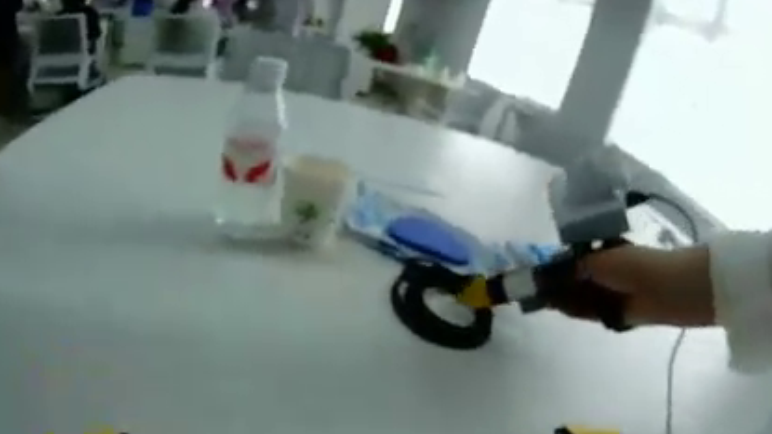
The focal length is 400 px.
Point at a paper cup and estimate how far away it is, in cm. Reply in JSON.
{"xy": [319, 183], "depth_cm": 35.7}
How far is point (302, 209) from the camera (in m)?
0.38
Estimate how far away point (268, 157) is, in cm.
34.0
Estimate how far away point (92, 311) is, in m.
0.26
